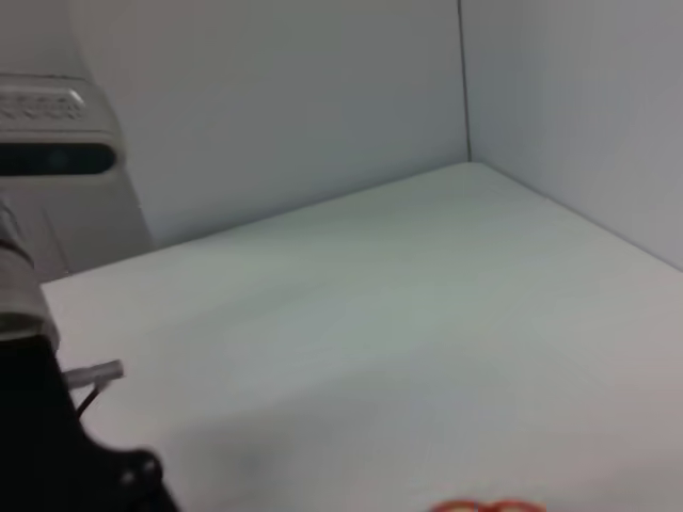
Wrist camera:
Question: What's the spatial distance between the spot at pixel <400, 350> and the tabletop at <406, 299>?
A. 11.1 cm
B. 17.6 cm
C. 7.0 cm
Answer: C

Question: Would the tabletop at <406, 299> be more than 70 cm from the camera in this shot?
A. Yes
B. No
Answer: B

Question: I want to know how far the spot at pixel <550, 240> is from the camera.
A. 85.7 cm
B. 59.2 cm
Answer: B

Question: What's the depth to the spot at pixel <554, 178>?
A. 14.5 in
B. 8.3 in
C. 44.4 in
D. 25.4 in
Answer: D

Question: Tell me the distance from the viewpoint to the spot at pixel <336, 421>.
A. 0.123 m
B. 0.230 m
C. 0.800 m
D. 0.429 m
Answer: D

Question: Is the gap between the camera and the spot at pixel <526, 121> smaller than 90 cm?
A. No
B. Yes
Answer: B

